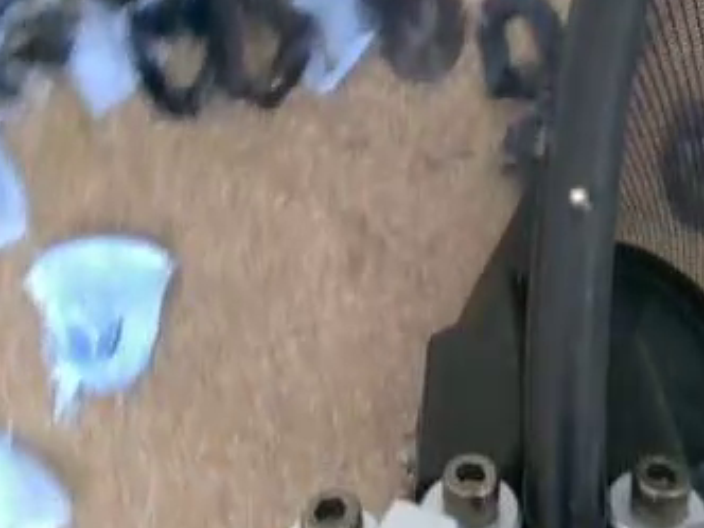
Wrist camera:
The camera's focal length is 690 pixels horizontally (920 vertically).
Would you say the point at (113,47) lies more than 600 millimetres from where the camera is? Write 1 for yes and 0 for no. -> 0
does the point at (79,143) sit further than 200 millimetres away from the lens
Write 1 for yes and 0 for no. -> 1
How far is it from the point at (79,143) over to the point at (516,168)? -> The vector from the point at (79,143) to the point at (516,168) has a length of 227 millimetres.
